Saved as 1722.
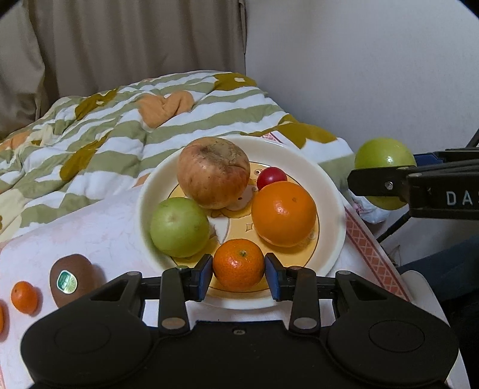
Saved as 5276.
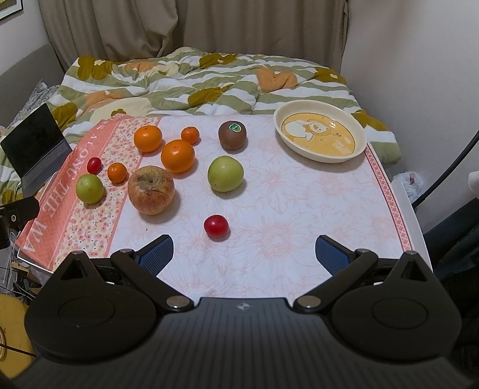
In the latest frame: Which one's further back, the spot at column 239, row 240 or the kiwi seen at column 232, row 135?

the kiwi seen at column 232, row 135

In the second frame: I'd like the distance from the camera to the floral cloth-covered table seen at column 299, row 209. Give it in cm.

33.5 cm

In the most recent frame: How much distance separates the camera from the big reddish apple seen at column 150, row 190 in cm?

28.4 cm

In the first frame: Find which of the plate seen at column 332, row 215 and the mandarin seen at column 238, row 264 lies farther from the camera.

the plate

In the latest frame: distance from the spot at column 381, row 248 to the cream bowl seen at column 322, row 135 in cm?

26.4 cm

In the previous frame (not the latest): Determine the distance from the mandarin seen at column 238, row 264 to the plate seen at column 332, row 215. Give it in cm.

12.0 cm

